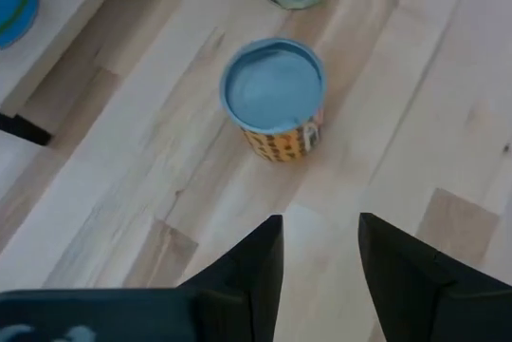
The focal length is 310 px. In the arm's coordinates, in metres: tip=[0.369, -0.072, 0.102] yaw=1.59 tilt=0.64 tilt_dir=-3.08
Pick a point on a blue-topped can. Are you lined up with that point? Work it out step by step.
Blue-topped can: at (9, 28)
Spot straight below the gripper: (313, 246)
Offset right in the image ≈ -0.211 m
Offset up in the image ≈ 0.147 m
Image right, in the arm's axes = (cos(yaw), sin(yaw)) = (cos(1.59), sin(1.59)) = (-0.019, 1.000)
Image up, in the arm's axes = (-sin(yaw), cos(yaw)) = (-1.000, -0.019)
Move = offset right × image right + offset up × image up = -0.211 × (-0.019, 1.000) + 0.147 × (-1.000, -0.019) = (-0.143, -0.214) m
New position = tip + move = (0.369, -0.072) + (-0.143, -0.214) = (0.226, -0.286) m
Distance to move = √((-0.143)² + (-0.214)²) = 0.257 m
Lined up (within 0.02 m)? 0.257 ≥ 0.02, so no
